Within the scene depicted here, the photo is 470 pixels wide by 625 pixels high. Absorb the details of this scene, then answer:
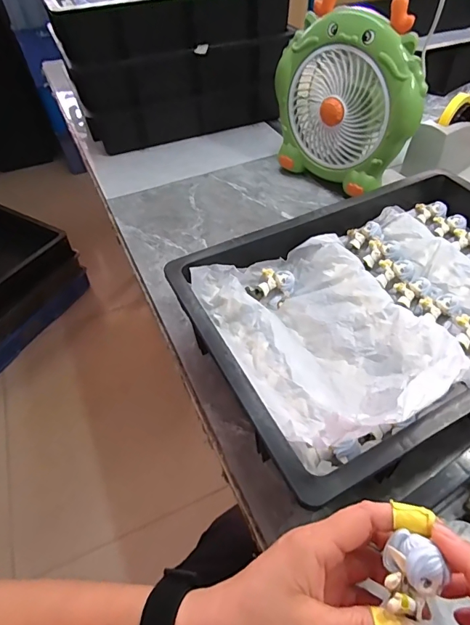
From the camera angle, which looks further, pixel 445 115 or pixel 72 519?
pixel 72 519

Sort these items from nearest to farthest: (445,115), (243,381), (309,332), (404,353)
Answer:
(243,381), (404,353), (309,332), (445,115)

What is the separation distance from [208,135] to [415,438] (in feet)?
2.424

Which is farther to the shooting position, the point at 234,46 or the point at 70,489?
the point at 70,489

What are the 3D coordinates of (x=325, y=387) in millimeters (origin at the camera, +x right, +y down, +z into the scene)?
(90, 74, 406)

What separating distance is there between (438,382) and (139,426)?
4.363 feet

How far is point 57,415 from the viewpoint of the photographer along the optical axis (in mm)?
1558

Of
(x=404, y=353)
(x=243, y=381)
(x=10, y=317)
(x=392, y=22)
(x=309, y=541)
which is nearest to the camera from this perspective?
(x=309, y=541)

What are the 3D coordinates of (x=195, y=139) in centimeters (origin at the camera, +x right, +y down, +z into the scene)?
(-8.3, -36.2, 85.3)

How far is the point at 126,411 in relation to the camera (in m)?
1.535

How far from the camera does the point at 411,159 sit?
713 millimetres

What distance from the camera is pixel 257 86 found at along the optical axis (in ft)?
2.676

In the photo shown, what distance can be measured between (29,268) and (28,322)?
219mm

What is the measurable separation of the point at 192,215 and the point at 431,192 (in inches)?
14.66

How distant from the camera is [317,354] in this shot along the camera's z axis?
45.5 cm

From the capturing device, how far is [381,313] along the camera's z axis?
45.2 centimetres

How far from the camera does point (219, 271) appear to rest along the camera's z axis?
19.41 inches

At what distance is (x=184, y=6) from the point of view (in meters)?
0.665

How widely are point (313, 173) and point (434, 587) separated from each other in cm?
64.9

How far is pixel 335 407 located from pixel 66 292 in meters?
1.607

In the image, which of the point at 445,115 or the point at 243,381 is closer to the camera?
the point at 243,381

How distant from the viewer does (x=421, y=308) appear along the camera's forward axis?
47.8 cm

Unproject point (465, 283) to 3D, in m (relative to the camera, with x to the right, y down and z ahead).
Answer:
(0.282, -0.036, 0.490)
